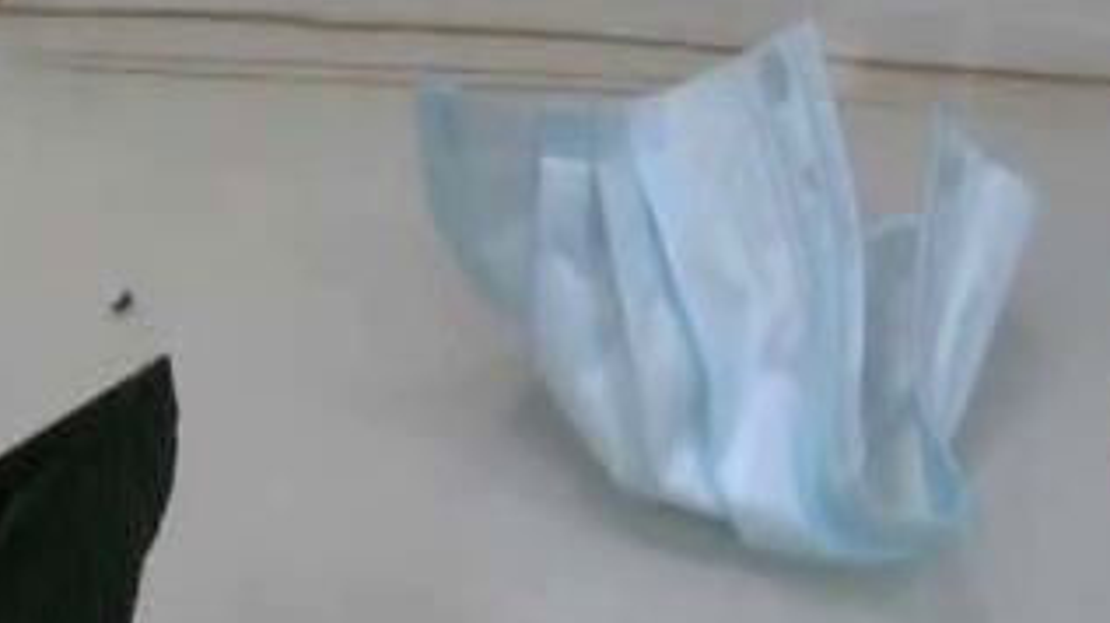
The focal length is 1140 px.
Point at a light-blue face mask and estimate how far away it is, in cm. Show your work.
Position in the image: (761, 362)
Edges: (432, 207), (992, 333)
Size in pixels = √((992 - 432)² + (333 - 207)²) = 574 px
True size ≈ 11.9 cm
Distance from the camera = focal length × true size / size in pixels = 1140 × 11.9 / 574 = 23.6 cm
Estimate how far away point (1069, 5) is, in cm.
35.2
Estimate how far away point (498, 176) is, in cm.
22.7
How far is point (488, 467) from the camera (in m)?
0.242
